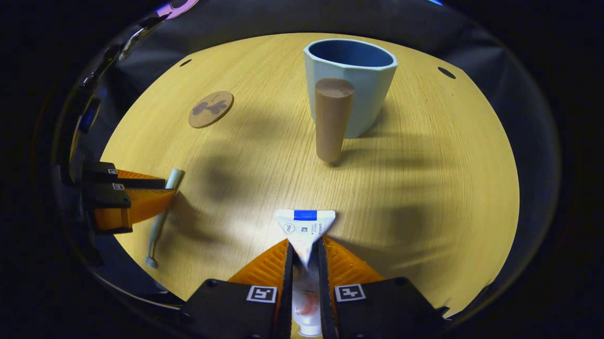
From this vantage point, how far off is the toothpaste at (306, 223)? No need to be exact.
13cm
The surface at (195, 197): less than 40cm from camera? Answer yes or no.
Yes
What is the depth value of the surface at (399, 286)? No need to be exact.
5cm
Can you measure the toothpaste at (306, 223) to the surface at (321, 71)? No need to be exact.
13cm
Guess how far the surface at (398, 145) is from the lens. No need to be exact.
16cm
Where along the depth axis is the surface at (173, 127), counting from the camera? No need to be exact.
22cm
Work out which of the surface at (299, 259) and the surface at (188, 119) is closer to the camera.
The surface at (299, 259)
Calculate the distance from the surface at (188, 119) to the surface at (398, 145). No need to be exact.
31cm
